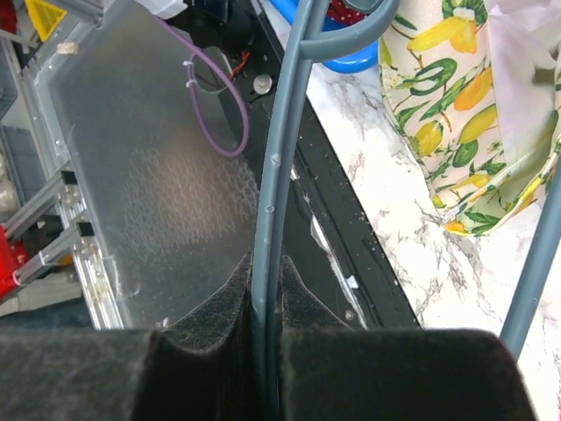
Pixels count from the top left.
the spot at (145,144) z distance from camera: 2 feet
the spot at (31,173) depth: 7 feet
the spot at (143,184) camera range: 2 feet
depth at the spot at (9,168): 6 feet
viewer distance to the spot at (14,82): 7 feet
